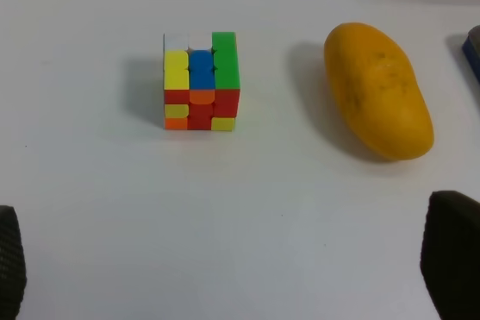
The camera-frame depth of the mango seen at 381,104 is 13.3 inches.
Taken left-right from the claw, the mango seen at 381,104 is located 4.6 inches right.
